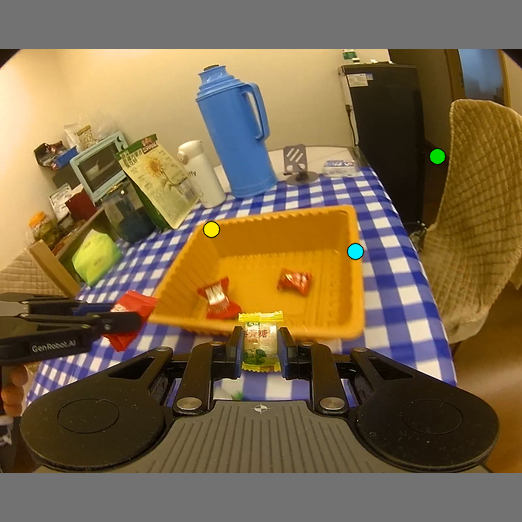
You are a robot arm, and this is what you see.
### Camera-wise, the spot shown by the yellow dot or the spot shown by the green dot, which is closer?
The spot shown by the yellow dot

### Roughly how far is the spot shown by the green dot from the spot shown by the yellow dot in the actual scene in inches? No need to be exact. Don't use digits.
One hundred nineteen inches

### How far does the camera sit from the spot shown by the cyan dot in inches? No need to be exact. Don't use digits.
Eleven inches

